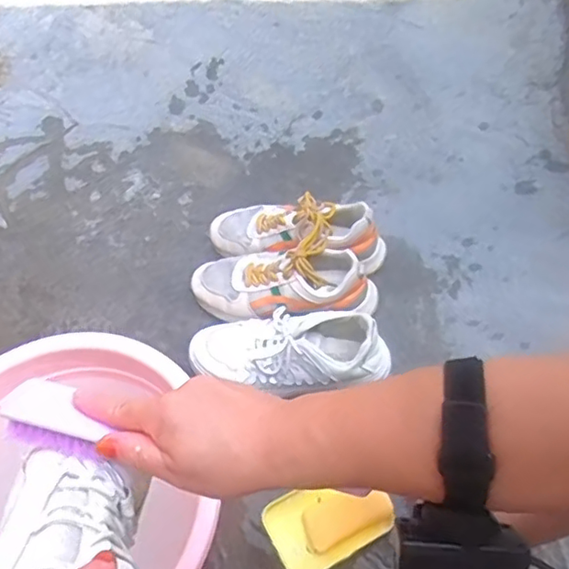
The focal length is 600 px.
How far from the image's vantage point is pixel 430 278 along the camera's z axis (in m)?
0.855

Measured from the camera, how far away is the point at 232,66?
1117 millimetres

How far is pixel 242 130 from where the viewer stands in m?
1.043

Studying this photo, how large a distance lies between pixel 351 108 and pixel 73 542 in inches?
34.33

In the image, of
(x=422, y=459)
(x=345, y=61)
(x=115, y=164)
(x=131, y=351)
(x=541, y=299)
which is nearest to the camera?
(x=422, y=459)

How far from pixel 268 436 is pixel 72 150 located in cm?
83.9

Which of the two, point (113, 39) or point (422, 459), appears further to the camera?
point (113, 39)

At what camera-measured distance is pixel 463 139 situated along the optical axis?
98.2 cm

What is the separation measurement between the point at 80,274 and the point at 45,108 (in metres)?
0.389

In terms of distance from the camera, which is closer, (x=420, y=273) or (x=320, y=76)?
(x=420, y=273)

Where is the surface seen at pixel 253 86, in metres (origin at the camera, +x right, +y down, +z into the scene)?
(-0.056, -0.359, 1.091)

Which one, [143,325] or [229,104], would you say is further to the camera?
[229,104]

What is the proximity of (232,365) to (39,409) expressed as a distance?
365 millimetres

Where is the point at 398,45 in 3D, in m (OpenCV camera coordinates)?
(0.214, -0.449, 1.128)

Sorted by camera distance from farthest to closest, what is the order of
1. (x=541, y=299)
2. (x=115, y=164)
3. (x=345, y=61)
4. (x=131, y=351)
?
1. (x=345, y=61)
2. (x=115, y=164)
3. (x=541, y=299)
4. (x=131, y=351)

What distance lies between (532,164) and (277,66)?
48.3 cm

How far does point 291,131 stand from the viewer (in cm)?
103.5

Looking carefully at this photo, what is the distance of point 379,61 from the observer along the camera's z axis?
111.7cm

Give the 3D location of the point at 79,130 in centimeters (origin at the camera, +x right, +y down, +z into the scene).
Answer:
(-36.3, -27.2, 106.4)

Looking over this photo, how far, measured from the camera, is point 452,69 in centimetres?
108.2

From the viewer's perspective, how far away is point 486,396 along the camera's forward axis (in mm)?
299

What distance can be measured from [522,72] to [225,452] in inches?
37.54

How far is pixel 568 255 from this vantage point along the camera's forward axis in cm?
86.2
